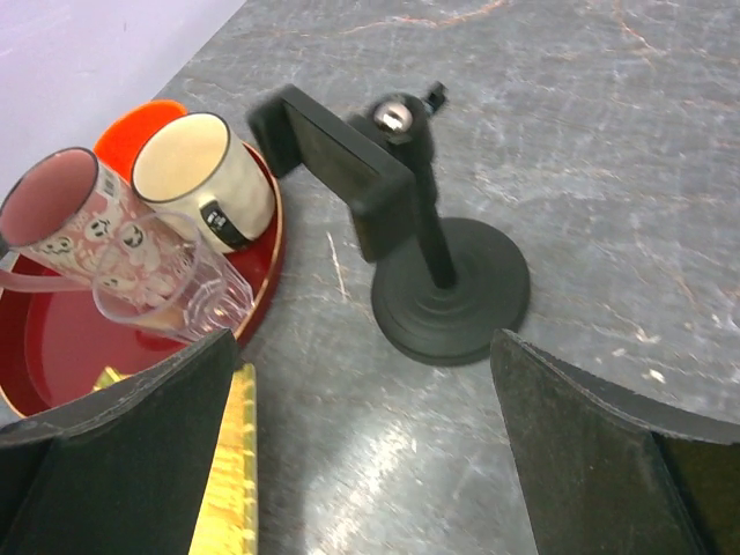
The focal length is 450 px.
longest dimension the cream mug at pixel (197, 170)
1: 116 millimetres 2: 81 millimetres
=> 1
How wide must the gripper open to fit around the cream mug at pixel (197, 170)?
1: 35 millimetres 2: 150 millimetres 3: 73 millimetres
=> 3
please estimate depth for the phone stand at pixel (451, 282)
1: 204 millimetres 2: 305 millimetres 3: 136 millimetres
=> 2
